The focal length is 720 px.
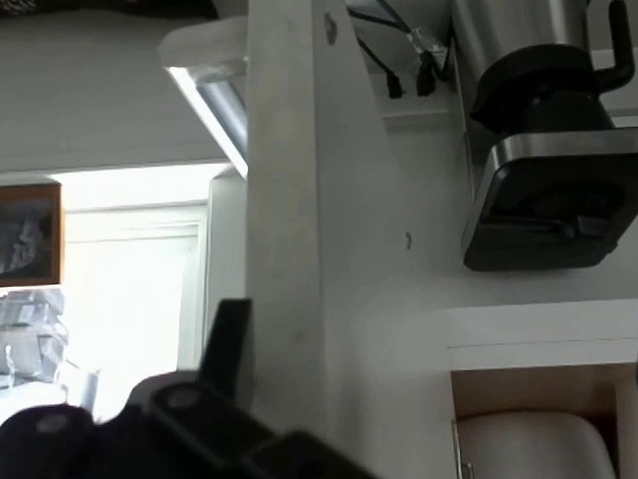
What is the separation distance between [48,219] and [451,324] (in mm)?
675

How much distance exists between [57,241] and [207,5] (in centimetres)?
45.4

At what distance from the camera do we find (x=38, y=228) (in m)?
1.019

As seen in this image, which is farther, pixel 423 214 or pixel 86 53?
pixel 86 53

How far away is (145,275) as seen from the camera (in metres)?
1.106

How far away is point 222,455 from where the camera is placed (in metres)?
0.096

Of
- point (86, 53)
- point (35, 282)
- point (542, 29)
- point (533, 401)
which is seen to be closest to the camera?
point (533, 401)

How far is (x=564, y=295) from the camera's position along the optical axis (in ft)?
3.108

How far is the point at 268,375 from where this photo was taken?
0.150 meters

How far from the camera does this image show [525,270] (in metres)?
0.963

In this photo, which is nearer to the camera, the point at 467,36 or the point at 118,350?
the point at 467,36

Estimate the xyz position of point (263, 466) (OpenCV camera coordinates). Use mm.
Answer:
(-7, 28, 90)

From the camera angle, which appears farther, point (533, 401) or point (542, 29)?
point (542, 29)

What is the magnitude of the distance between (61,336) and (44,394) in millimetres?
87

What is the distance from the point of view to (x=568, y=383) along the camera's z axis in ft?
1.957

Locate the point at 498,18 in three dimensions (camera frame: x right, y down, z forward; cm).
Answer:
(20.3, -25.1, 82.6)

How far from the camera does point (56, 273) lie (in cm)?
100.1

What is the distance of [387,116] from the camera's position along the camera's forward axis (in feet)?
3.503

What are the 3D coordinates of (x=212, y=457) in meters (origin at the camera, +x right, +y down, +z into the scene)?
(-0.015, 0.030, 0.098)

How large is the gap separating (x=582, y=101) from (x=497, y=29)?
131 millimetres

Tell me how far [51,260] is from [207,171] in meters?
0.252

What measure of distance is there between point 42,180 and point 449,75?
0.603 metres

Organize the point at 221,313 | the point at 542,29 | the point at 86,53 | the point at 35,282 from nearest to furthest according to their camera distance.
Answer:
1. the point at 221,313
2. the point at 542,29
3. the point at 35,282
4. the point at 86,53
